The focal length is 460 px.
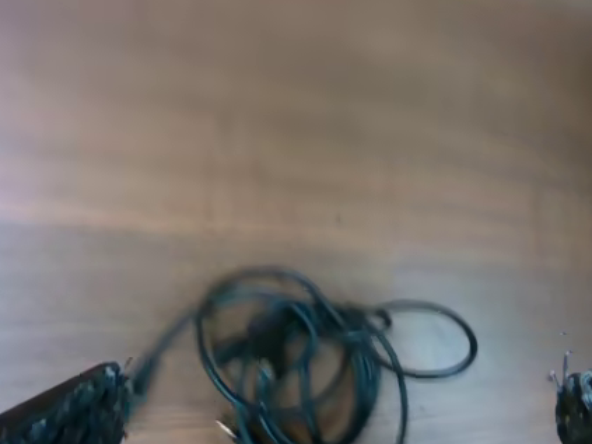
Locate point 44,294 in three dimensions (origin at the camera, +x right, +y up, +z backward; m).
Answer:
(-0.157, -0.046, -0.304)

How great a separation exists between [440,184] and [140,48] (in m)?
0.29

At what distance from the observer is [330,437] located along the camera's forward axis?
0.35 m

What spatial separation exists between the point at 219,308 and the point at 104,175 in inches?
4.84

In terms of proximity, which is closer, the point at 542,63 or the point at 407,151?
the point at 407,151

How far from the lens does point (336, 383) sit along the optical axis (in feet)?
1.20

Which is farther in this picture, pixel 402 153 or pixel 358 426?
pixel 402 153

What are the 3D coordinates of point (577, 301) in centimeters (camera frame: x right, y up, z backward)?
(33.2, -9.4, -49.8)

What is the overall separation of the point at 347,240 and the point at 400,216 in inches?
2.52

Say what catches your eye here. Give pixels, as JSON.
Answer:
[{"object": "cables", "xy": [307, 376]}]

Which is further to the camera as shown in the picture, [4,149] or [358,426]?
[358,426]

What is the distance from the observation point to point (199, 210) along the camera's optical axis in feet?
1.16

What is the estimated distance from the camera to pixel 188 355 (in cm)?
32.8

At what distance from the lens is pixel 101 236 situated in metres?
0.32

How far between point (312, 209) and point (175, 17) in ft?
0.62

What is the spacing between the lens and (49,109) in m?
0.33

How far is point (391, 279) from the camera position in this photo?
40.5 centimetres

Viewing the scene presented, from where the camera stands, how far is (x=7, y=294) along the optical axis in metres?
0.30
